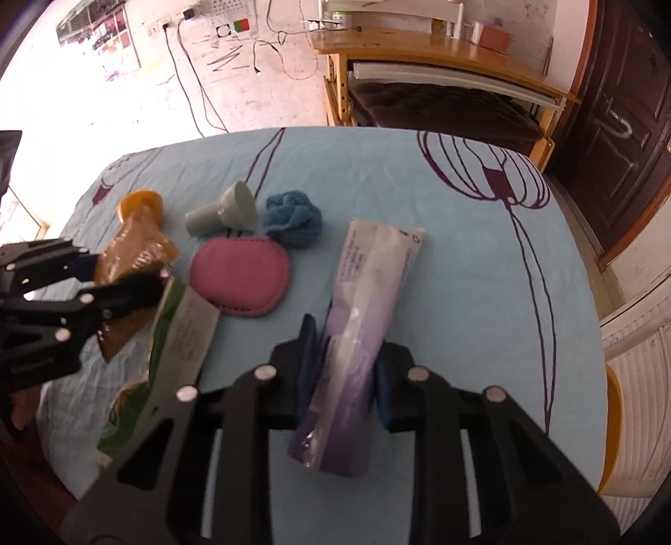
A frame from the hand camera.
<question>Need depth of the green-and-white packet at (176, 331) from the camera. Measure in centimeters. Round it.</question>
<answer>Approximately 11cm</answer>
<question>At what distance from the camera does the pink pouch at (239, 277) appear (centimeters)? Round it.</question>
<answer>Approximately 13cm</answer>
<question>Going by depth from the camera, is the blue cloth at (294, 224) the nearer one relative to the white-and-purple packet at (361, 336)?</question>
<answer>No</answer>
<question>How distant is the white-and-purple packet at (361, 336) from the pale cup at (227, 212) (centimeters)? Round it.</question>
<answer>Approximately 11cm</answer>
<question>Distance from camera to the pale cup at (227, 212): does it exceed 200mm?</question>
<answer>No</answer>
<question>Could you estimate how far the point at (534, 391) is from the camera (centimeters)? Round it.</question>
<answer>Approximately 10cm</answer>
